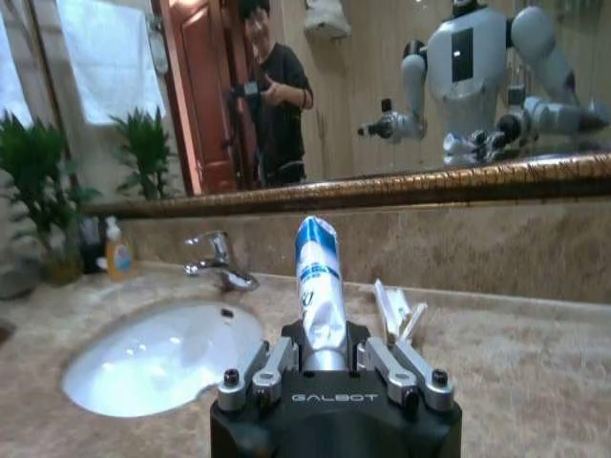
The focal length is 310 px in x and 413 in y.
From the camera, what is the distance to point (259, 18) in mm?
1806

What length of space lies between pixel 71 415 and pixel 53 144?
2.919 feet

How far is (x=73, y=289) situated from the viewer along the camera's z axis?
1.05 m

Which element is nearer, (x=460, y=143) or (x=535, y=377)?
(x=535, y=377)

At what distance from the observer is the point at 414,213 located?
59.8 cm

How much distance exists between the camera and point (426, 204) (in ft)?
1.92

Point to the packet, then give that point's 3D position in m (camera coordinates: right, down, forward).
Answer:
(390, 309), at (0.142, 0.094, 0.530)

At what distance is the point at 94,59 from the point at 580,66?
2.92 m

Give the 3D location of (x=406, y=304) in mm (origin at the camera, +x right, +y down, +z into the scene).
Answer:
(172, 90, 542)

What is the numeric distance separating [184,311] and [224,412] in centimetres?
78.4

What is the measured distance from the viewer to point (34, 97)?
4.270 feet

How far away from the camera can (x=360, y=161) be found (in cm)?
285.9

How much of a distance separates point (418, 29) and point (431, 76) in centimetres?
149.6

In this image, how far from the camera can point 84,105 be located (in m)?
1.40

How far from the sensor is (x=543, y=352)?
1.356 feet

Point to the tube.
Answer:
(316, 281)

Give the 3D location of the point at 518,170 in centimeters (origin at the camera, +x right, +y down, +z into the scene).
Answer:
(33.2, -7.8, 48.4)

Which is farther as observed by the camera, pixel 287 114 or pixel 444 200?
pixel 287 114

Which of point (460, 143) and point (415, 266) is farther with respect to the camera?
point (460, 143)
